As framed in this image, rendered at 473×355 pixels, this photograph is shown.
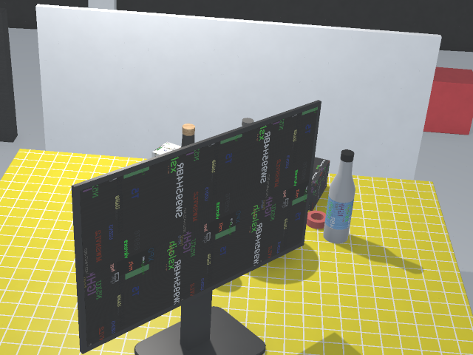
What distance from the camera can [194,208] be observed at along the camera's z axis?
1.38m

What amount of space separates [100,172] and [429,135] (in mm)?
2574

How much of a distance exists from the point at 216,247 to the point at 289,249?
219 millimetres

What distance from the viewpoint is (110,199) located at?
1.24 meters

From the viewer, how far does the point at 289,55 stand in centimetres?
234.5

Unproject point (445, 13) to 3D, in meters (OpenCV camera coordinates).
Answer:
(1.368, -1.072, 5.283)

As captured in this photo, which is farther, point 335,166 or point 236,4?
point 236,4

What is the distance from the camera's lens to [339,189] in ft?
6.08

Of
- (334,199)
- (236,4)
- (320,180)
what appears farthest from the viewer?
(236,4)

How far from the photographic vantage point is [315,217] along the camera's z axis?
6.583 feet

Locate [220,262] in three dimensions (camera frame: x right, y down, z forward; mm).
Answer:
(-29, 158, 1497)

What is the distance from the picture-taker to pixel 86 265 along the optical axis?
1267 millimetres

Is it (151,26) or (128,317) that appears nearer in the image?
(128,317)

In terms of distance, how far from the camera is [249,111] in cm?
244.3

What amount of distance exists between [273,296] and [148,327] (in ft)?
0.92

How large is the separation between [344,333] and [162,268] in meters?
0.46

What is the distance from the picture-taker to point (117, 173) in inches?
48.41
